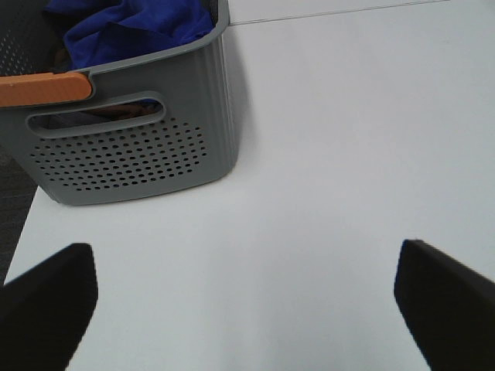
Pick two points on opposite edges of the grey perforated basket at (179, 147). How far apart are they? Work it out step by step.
Physical span ~ 22.8 cm
Edges: (37, 182), (226, 81)
Span in pixels = sqrt((226 - 37)**2 + (182 - 81)**2) = 214 px
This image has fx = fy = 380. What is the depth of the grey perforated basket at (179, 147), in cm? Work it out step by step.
Distance = focal length * physical span / span in pixels = 380 * 22.8 / 214 = 40.5 cm
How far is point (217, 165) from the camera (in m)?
0.439
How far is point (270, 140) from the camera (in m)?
0.501
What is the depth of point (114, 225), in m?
0.434
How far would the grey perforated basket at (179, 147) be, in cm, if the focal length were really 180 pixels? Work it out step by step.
Distance = focal length * physical span / span in pixels = 180 * 22.8 / 214 = 19.2 cm
